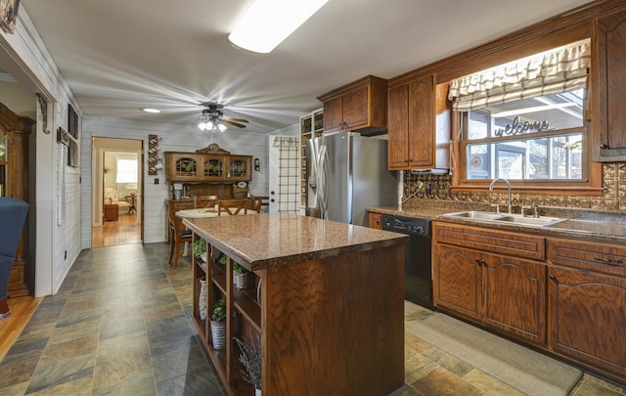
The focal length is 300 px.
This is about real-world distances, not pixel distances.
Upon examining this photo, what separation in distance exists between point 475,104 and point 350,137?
47.7 inches

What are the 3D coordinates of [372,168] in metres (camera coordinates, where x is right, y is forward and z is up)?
(0.66, 3.35, 0.32)

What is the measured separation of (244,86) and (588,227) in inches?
132

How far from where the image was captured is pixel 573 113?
7.68ft

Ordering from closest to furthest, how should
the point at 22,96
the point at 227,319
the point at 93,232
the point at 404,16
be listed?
the point at 227,319 < the point at 404,16 < the point at 22,96 < the point at 93,232

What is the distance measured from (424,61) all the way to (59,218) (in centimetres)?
403

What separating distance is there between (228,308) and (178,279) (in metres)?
2.35

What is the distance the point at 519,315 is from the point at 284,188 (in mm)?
3841

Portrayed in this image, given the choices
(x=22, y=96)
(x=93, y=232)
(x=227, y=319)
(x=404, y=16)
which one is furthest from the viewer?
(x=93, y=232)

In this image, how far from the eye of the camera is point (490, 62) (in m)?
2.49

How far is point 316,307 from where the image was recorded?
130 cm

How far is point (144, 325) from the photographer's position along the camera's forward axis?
2426 mm

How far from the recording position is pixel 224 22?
216cm

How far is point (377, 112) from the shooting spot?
3.30 m

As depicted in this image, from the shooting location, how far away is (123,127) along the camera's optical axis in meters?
5.31

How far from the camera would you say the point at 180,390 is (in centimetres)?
167

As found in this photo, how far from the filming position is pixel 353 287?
1.42 metres

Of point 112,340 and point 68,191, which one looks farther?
point 68,191

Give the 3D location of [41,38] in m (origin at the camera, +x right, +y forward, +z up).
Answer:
(-2.12, 2.36, 1.25)

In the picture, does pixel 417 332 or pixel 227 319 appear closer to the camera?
pixel 227 319

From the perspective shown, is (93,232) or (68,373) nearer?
(68,373)

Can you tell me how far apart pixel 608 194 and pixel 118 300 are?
414 cm

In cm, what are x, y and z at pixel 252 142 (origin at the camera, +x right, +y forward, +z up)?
(-132, 661, 122)
